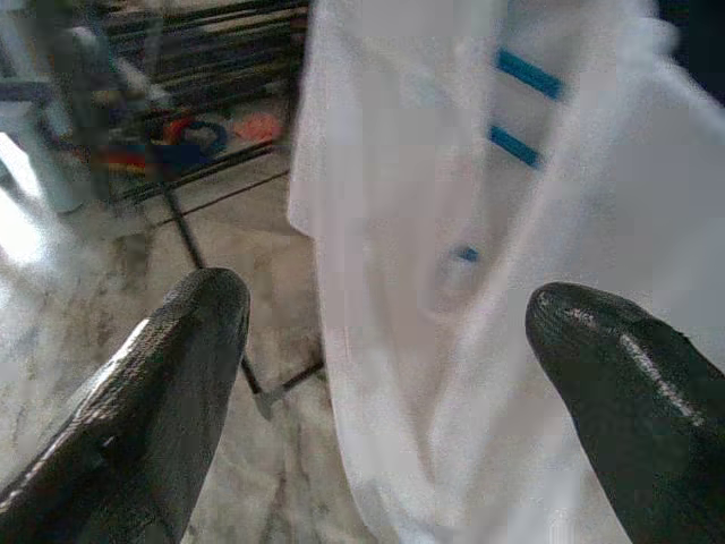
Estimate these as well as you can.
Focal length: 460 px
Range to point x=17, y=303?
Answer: 1013 mm.
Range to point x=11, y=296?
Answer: 1025 mm.
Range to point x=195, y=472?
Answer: 76 mm.
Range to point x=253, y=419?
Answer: 848 mm.
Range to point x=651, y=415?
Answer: 64 mm.
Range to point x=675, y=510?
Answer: 63 mm.
